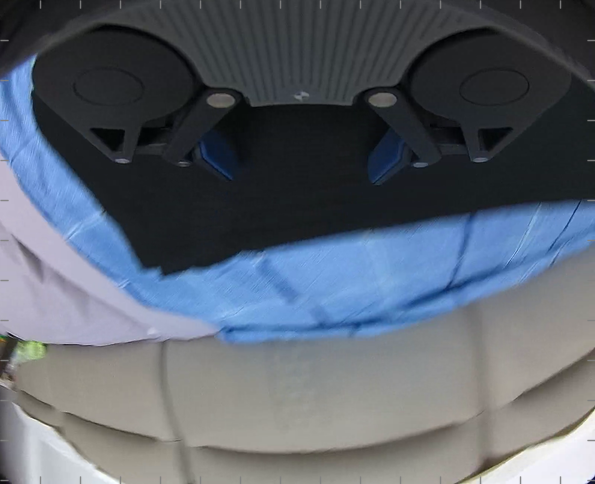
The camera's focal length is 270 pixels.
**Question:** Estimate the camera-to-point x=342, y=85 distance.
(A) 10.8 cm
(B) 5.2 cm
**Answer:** B

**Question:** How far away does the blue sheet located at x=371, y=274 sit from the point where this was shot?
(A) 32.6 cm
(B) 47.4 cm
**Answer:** A

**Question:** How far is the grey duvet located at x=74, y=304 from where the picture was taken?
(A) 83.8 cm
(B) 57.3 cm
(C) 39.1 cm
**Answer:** C

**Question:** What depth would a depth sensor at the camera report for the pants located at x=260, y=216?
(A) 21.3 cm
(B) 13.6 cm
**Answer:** A

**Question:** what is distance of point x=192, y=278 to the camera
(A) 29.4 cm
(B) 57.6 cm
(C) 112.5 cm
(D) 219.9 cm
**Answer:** A

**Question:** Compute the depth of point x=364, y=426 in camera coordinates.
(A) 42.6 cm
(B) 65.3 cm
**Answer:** A

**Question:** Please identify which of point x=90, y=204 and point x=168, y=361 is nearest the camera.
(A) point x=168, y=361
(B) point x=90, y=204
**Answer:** B

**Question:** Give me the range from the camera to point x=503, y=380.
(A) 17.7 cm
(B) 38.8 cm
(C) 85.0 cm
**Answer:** B

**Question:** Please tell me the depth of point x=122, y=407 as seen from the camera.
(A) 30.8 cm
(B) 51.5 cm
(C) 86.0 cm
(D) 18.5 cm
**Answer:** B

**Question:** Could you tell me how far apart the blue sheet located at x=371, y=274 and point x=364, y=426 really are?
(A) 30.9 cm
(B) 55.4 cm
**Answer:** A

